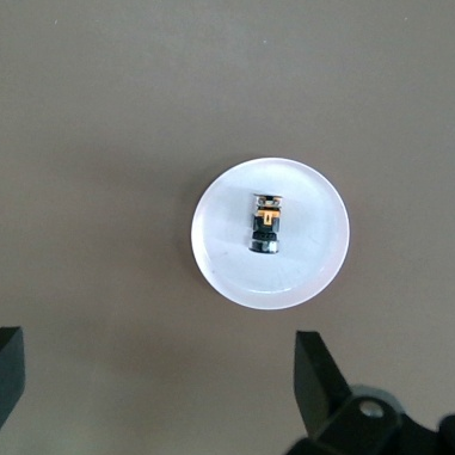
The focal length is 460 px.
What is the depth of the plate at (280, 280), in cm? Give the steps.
Actual size ≈ 18.4 cm
Edge pixels: (191, 233), (349, 233)
Size in pixels = 349 - 191 = 158 px
Depth = focal length × actual size / size in pixels = 460 × 18.4 / 158 = 53.6 cm
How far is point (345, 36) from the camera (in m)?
0.521
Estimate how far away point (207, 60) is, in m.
0.530
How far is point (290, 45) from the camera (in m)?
0.524
